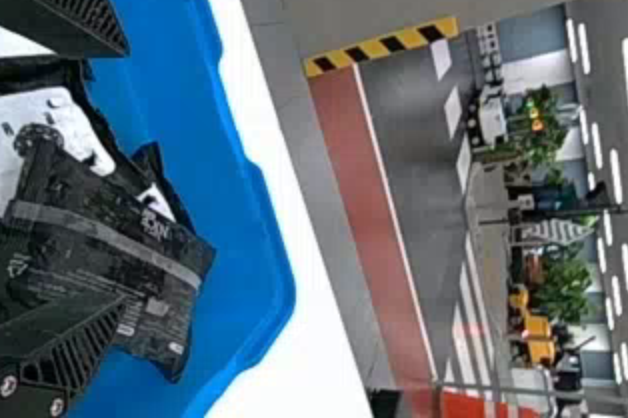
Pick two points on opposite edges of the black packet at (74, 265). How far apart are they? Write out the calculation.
Actual size ≈ 10.8 cm
Endpoints: (2, 234), (190, 315)
Size in pixels = √((190 - 2)² + (315 - 234)²) = 205 px
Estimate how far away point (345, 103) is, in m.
3.016
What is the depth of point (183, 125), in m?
0.323
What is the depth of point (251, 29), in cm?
200.6
